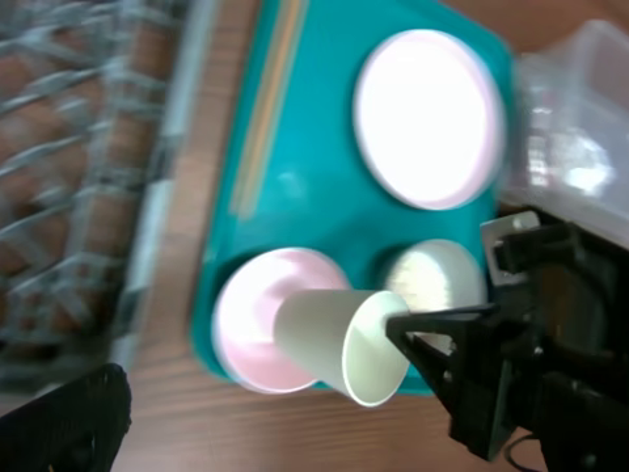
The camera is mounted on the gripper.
How far ahead along the tool axis is the small white cup @ column 330, row 338 from the TCP? Use cm. 15.5
How far ahead along the tool axis is the dish rack @ column 54, row 92 from the TCP? Use cm. 25.2
How far ahead along the tool axis is the teal tray @ column 302, row 198 from the TCP? Use cm. 30.8
How far ahead along the tool axis is the pinkish saucer @ column 287, row 270 from the TCP? Use cm. 25.0
Determine whether the pinkish saucer @ column 287, row 270 is positioned to the right of the gripper in the frame. Yes or no? no
do i go right to grab the dish rack @ column 54, row 92? Yes or no? no
